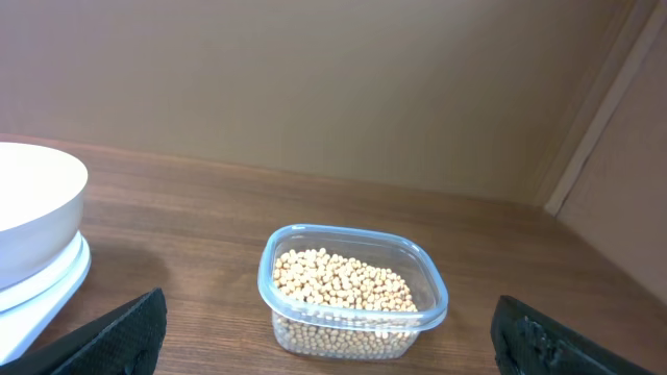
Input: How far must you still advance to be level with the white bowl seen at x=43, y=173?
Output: Only counting the approach direction, the white bowl seen at x=43, y=173 is forward of the fingertip plane by 22.5 centimeters.
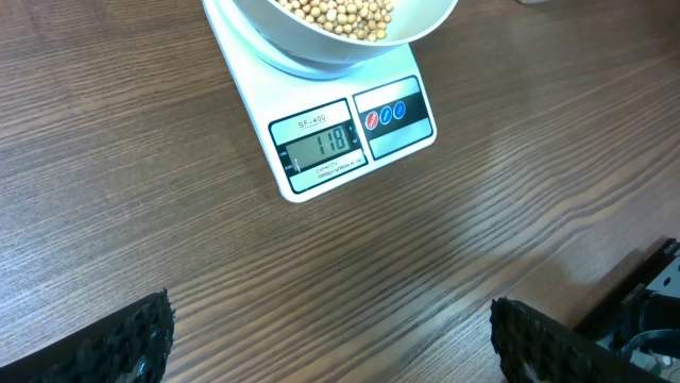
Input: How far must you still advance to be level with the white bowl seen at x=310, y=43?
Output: Only counting the approach direction, the white bowl seen at x=310, y=43 is forward of the fingertip plane by 14.0 centimeters.
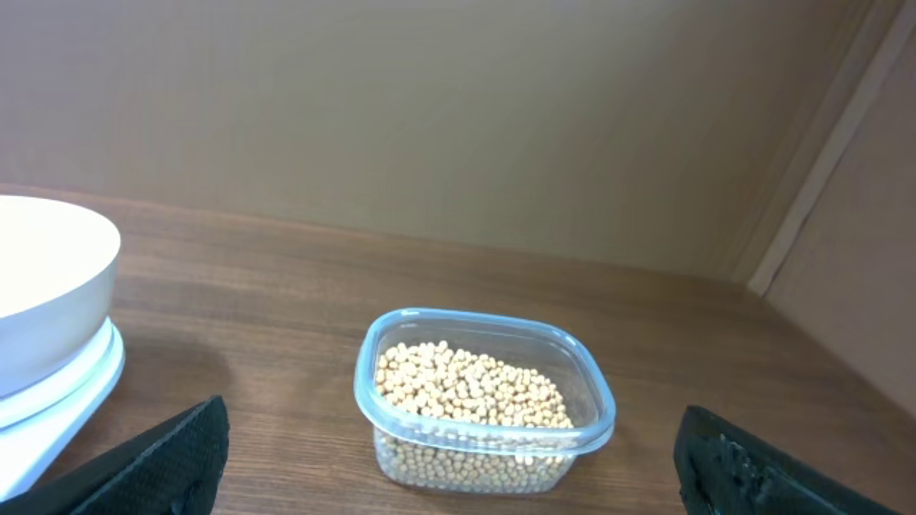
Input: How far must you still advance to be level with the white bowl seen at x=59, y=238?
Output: Only counting the approach direction, the white bowl seen at x=59, y=238 is forward of the fingertip plane by 22.5 centimeters.
